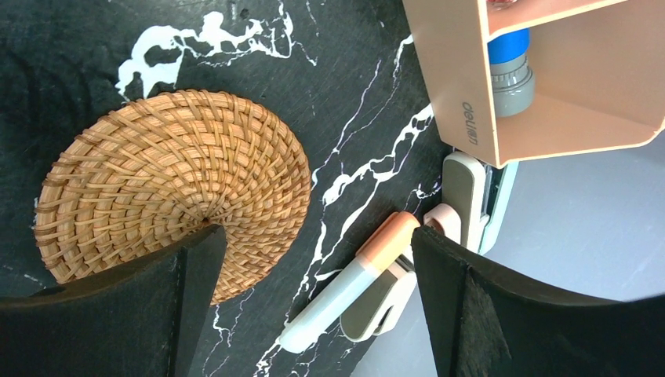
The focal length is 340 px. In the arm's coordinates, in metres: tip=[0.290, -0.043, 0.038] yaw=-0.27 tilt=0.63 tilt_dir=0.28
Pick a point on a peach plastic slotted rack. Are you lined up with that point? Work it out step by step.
Peach plastic slotted rack: pixel (597, 50)
Spot straight below the gripper: (300, 217)
Gap right in the image: about 0.145 m
Gap up in the image: about 0.065 m
Image right, in the arm's axes = (cos(yaw), sin(yaw)) = (cos(-0.27), sin(-0.27)) = (0.964, -0.267)
Image up, in the arm's axes = (-sin(yaw), cos(yaw)) = (0.267, 0.964)
Move = gap right * image right + gap up * image up = 0.145 * (0.964, -0.267) + 0.065 * (0.267, 0.964) = (0.157, 0.024) m
Target = tip + move = (0.290, -0.043) + (0.157, 0.024) = (0.447, -0.019) m
Distance to move = sqrt(0.157^2 + 0.024^2) = 0.159 m
Lined up (within 0.02 m)? 0.159 >= 0.02, so no
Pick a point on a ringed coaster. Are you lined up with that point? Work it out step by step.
Ringed coaster: pixel (187, 161)
Spot straight below the gripper: (300, 217)
Gap right in the image: about -0.042 m
Gap up in the image: about 0.038 m
Image right, in the arm's axes = (cos(yaw), sin(yaw)) = (cos(-0.27), sin(-0.27)) = (0.964, -0.267)
Image up, in the arm's axes = (-sin(yaw), cos(yaw)) = (0.267, 0.964)
Move = gap right * image right + gap up * image up = -0.042 * (0.964, -0.267) + 0.038 * (0.267, 0.964) = (-0.030, 0.048) m
Target = tip + move = (0.290, -0.043) + (-0.030, 0.048) = (0.260, 0.005) m
Distance to move = sqrt((-0.030)^2 + 0.048^2) = 0.057 m
Lined up (within 0.02 m)? 0.057 >= 0.02, so no
